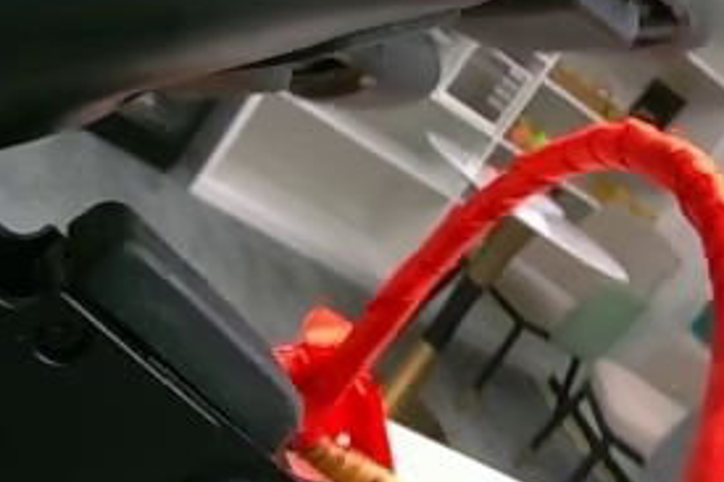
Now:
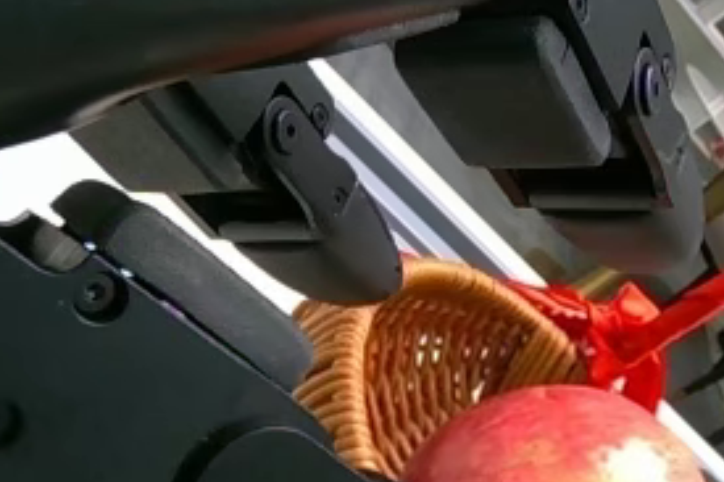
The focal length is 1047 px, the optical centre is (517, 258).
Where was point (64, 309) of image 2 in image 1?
on the gripper
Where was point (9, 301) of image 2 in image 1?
on the gripper
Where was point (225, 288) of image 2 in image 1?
on the gripper
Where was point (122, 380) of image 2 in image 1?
on the gripper
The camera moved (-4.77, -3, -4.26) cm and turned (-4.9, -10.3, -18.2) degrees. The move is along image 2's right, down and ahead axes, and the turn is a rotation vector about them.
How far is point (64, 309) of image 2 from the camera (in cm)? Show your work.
Match in image 1: it moves with the camera, so can't triangulate
Depth ≈ 8.4 cm
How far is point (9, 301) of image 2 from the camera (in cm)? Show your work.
Match in image 1: it moves with the camera, so can't triangulate
Depth ≈ 8.1 cm
